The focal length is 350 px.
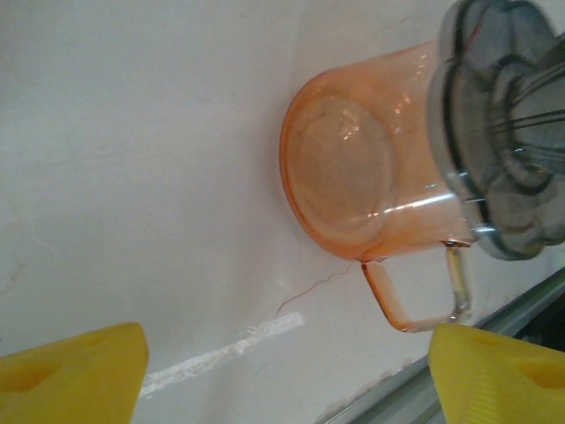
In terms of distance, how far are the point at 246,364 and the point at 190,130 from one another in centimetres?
10.8

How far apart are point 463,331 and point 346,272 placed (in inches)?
4.41

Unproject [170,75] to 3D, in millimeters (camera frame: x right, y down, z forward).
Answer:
(-48, -59, 149)

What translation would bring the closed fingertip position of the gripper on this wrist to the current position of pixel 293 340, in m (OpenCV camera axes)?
(0.004, 0.029, 0.079)

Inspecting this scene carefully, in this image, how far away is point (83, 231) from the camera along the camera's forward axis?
12.7 centimetres

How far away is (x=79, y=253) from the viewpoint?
126mm

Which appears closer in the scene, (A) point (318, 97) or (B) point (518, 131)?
(B) point (518, 131)

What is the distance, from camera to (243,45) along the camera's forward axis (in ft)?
0.55

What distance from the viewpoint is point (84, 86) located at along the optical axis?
0.13 meters

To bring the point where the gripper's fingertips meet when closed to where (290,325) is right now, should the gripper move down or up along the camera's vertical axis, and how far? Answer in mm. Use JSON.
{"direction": "down", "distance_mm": 22}

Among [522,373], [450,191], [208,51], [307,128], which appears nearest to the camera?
[522,373]

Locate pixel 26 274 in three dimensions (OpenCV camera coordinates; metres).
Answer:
(-0.088, 0.021, 0.117)

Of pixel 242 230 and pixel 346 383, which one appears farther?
pixel 346 383

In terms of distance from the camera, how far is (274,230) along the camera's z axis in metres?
0.17

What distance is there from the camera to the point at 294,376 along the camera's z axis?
17.1 centimetres

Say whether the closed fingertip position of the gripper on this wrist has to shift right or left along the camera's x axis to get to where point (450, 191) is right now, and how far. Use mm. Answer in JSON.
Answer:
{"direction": "right", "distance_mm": 52}

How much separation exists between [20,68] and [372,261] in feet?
0.54

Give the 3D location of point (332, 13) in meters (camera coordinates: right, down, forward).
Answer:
(0.029, -0.116, 0.203)

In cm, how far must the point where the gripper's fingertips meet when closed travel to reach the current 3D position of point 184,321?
6.8

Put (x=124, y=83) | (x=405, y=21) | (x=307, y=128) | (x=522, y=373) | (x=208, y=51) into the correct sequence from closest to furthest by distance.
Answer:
(x=522, y=373) < (x=124, y=83) < (x=208, y=51) < (x=307, y=128) < (x=405, y=21)

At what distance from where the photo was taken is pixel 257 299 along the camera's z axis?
16.3cm

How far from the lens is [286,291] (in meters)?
0.17

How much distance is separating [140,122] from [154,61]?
28 millimetres

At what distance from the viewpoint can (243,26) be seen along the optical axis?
0.17 metres

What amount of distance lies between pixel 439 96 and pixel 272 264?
104mm

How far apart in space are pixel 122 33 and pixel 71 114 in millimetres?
40

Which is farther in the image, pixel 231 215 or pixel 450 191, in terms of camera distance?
pixel 231 215
